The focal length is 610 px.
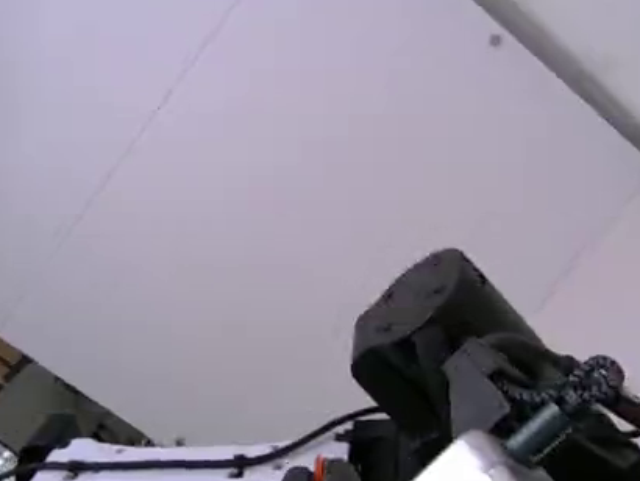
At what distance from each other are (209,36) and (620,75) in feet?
1.761

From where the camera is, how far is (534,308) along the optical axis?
35.50 inches

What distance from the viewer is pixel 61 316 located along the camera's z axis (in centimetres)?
84.6

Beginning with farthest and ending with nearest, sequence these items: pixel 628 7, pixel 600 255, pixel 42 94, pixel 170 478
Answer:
pixel 600 255, pixel 42 94, pixel 628 7, pixel 170 478

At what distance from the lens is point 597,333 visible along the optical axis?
759 millimetres

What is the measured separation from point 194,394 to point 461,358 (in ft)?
2.428

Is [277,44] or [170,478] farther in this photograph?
[277,44]

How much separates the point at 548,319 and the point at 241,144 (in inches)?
19.50

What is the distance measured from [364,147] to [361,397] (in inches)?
14.33

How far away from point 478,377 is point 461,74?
2.382 feet

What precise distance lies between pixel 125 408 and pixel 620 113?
827 millimetres

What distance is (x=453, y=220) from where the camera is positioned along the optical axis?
875 millimetres

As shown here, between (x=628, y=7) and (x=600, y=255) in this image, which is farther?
(x=600, y=255)

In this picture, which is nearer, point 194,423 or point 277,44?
point 277,44

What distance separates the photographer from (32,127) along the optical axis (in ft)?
2.642

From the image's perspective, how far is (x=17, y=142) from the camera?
80.7 centimetres

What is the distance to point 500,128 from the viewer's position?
0.866 meters

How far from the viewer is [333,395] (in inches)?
35.43

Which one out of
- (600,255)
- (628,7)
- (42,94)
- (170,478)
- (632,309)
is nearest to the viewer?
(170,478)

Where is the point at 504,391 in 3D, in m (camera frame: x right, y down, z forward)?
(0.056, 0.046, 0.184)

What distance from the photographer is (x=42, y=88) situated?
0.800m

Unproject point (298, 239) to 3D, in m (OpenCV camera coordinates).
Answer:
(-0.030, 0.000, 0.858)

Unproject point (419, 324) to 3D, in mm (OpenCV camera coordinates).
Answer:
(40, 34, 247)
